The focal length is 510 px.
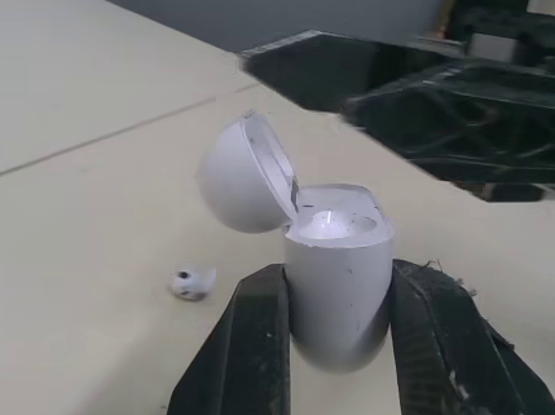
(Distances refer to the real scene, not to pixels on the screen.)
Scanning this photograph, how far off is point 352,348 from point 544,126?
0.243 ft

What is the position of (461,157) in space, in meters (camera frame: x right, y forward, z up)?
(0.042, 0.115, 0.012)

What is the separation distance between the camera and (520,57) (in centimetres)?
15.6

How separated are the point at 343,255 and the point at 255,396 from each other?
0.029 metres

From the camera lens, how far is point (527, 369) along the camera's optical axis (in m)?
0.064

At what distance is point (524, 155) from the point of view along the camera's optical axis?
120 mm

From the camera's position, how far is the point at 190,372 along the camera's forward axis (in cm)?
6.7

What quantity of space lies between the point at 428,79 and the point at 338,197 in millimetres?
39

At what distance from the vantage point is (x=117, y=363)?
202mm

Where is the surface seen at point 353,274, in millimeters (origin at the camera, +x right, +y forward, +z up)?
(13, 83, -11)

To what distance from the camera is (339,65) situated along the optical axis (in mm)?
156

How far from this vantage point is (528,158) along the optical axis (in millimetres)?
121

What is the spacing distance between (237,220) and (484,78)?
0.071 meters

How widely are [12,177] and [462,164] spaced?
268 millimetres

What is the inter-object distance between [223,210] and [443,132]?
0.179 ft

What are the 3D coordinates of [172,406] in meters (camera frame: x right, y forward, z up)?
(-0.013, 0.063, -0.025)

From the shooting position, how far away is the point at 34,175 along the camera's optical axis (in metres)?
0.307

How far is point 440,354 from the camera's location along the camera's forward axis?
0.065 metres
